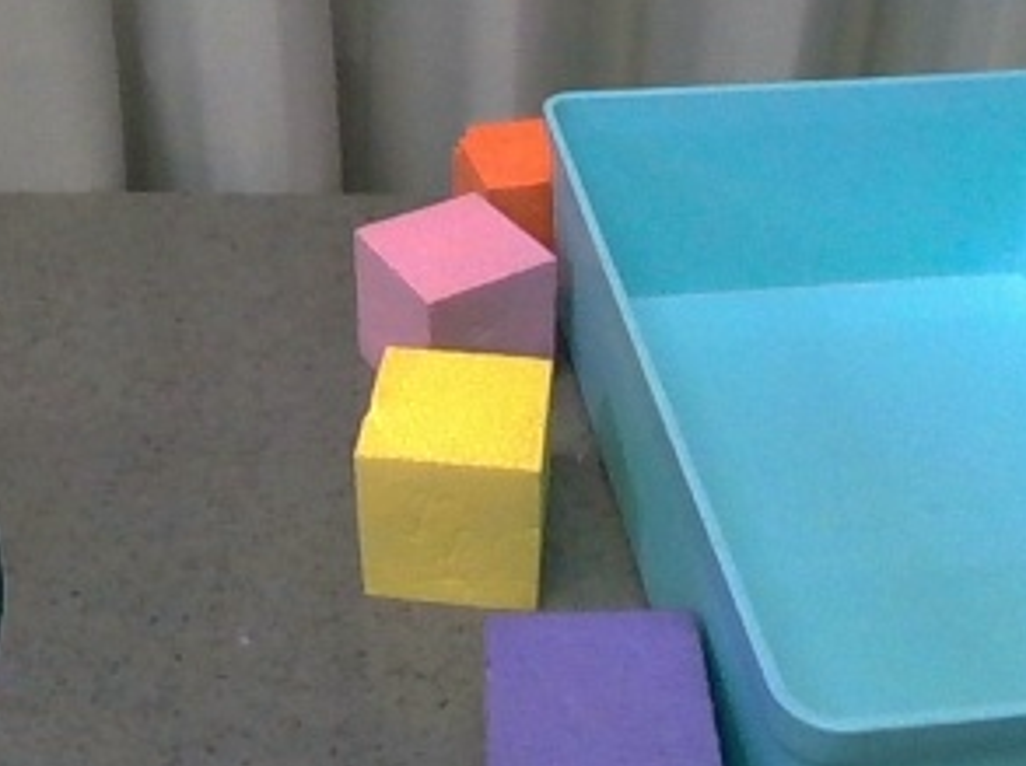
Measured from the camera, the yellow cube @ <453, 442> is 17.3 inches away.
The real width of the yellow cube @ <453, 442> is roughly 2.4 inches.
